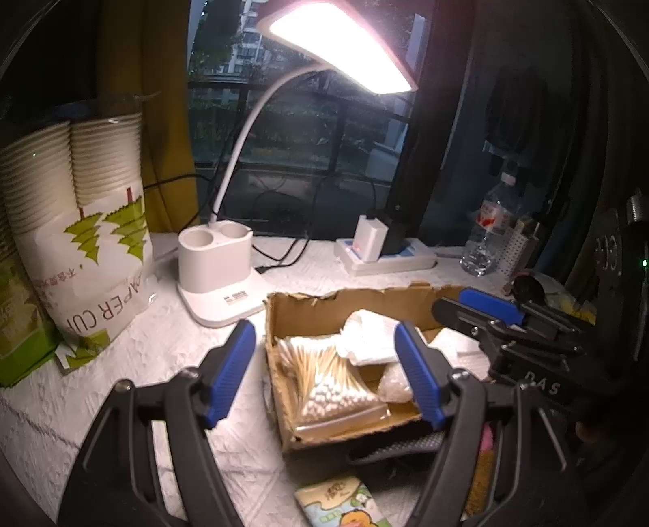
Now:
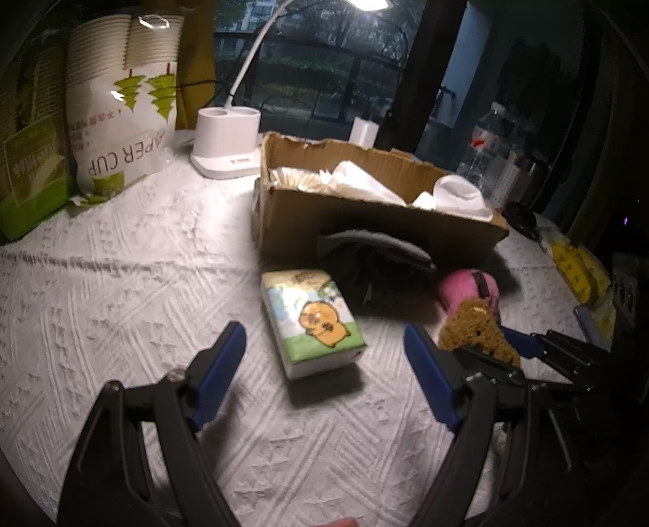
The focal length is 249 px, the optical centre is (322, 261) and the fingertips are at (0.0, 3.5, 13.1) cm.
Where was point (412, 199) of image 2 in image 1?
[432, 334]
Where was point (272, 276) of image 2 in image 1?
[306, 493]
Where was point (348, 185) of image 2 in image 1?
[368, 360]
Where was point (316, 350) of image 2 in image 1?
out of view
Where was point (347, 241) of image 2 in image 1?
[376, 461]
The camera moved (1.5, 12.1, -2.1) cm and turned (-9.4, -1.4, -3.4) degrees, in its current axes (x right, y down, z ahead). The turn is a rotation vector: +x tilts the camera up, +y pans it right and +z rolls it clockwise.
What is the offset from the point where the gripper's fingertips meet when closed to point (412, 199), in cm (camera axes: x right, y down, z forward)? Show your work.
In image 1: (432, 334)
Lens distortion: too large to triangulate
Depth by eye ~ 31.2 cm
Right of the camera ~ 12.1 cm
Down from the camera ~ -8.4 cm
From the fingertips = (right, down, depth) - fingertips = (12.1, -8.4, 31.2) - (0.0, 3.5, 13.1) = (12.1, -11.9, 18.1) cm
Between the fingers? no
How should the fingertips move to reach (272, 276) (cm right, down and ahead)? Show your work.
In image 1: (306, 493)
Lens distortion: too large to triangulate
Depth by eye ~ 15.2 cm
Right of the camera = (x - centre x) * depth / focal length = (272 - 322) * 15.2 / 249 = -3.1 cm
Down from the camera = (y - centre y) * depth / focal length = (276 - 261) * 15.2 / 249 = 0.9 cm
From the fingertips = (right, down, depth) - fingertips = (-3.1, 0.9, 15.2) - (0.0, 3.5, 13.1) = (-3.1, -2.6, 2.1) cm
Between the fingers? no
